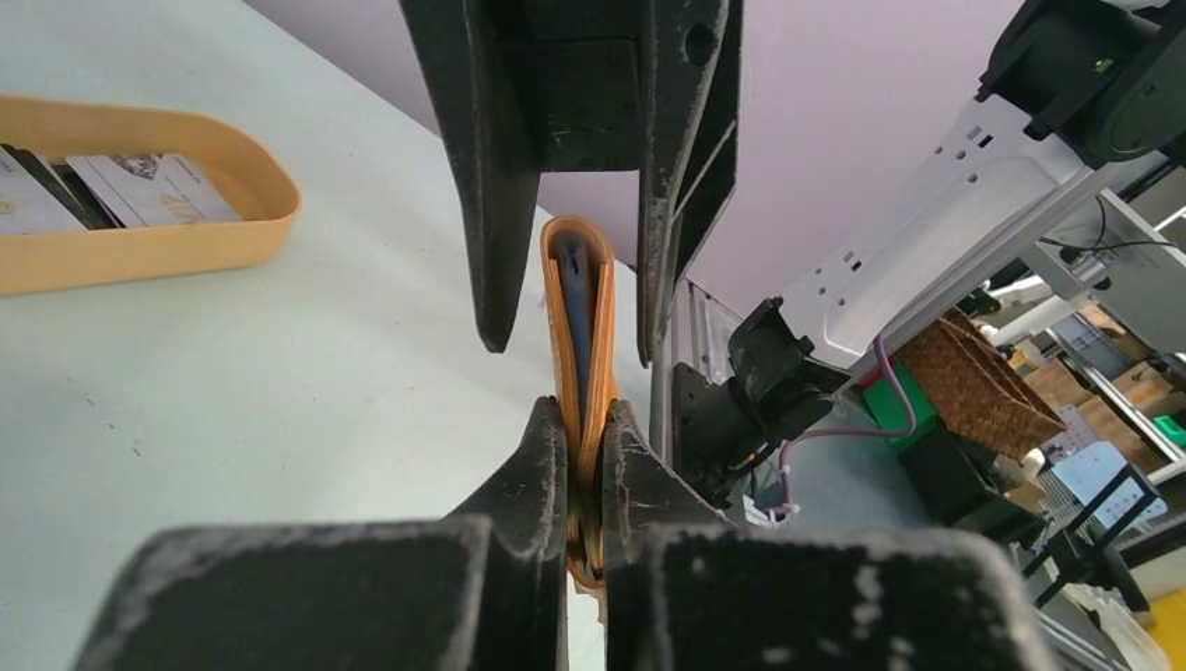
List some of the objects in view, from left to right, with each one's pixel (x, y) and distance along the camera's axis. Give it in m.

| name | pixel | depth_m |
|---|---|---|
| white card | [25, 207] | 0.296 |
| white card | [153, 189] | 0.352 |
| beige plastic tray | [246, 175] | 0.396 |
| brown wicker basket | [967, 382] | 0.765 |
| cardboard box | [1143, 386] | 3.043 |

